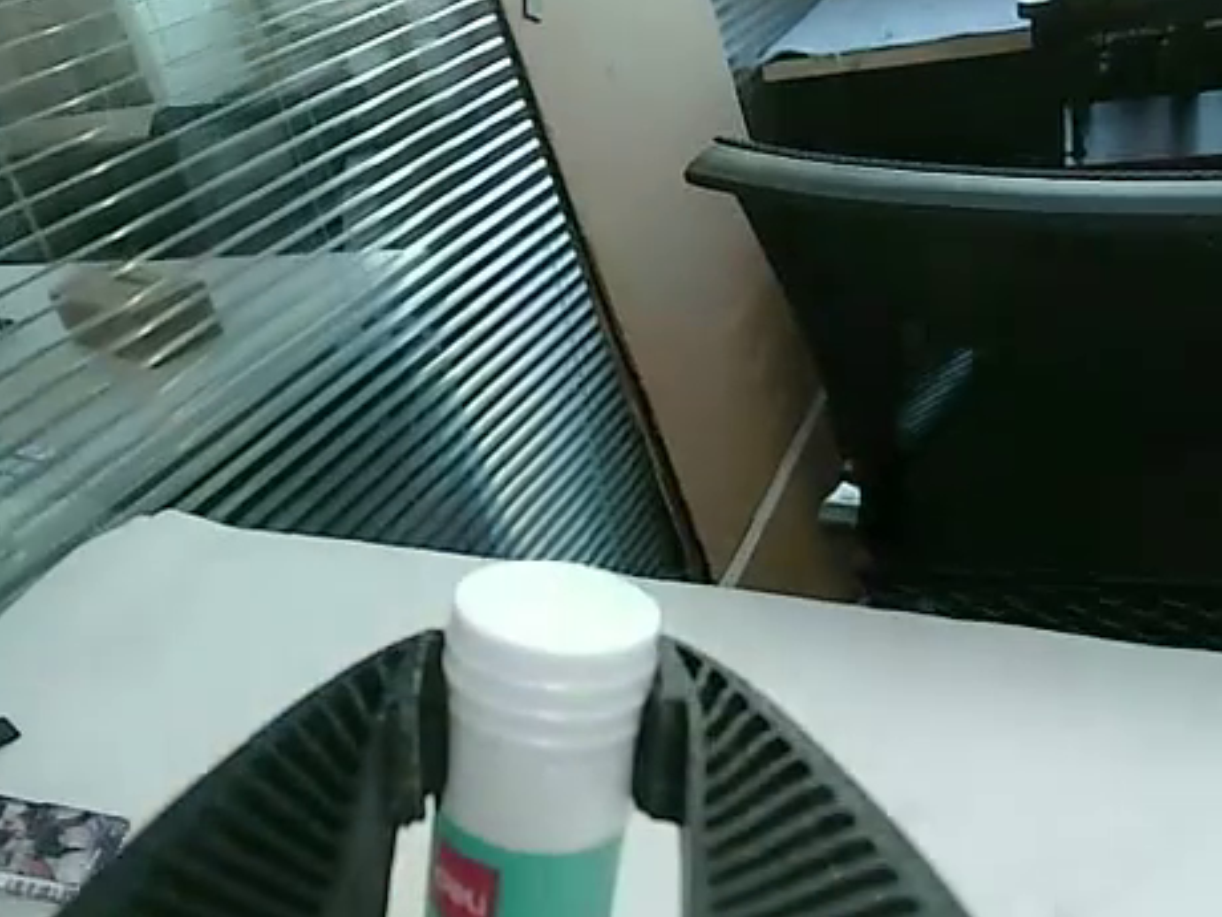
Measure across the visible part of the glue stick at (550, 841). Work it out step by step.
True size ≈ 2.1 cm
Opposite edges: (434, 833), (619, 847)
Size in pixels = √((619 - 434)² + (847 - 833)²) = 186 px
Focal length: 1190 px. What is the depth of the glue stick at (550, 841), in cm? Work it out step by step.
Depth = focal length · true size / size in pixels = 1190 · 2.1 / 186 = 13.4 cm
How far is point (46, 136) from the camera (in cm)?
75.3
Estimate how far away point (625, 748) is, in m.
0.13
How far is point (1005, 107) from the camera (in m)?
1.28
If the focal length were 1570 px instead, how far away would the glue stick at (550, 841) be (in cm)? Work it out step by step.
Depth = focal length · true size / size in pixels = 1570 · 2.1 / 186 = 17.7 cm
